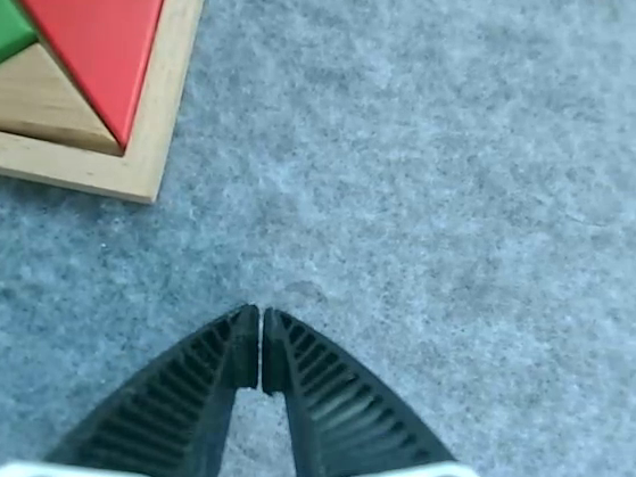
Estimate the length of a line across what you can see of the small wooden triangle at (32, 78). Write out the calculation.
Physical size ≈ 2.4 cm
Edges: (21, 134), (40, 45)
Size in pixels = √((40 - 21)² + (134 - 45)²) = 91 px
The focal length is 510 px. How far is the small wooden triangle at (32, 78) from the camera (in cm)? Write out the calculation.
Depth = focal length · physical size / size in pixels = 510 · 2.4 / 91 = 13.5 cm
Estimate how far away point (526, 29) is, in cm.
17.2
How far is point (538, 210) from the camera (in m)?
0.159
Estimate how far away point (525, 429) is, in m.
0.145
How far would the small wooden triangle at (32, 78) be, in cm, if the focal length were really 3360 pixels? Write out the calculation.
Depth = focal length · physical size / size in pixels = 3360 · 2.4 / 91 = 88.6 cm
